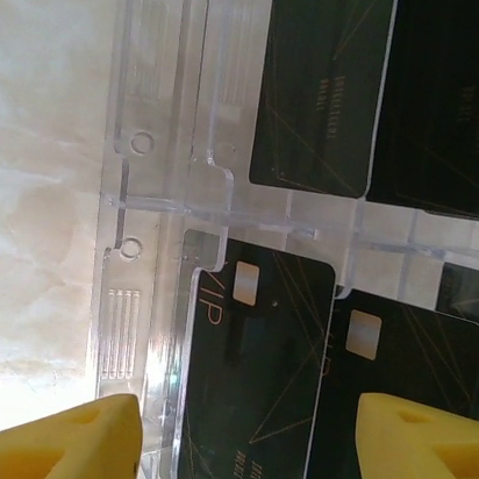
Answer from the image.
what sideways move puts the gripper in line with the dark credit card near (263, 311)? right: 4 millimeters
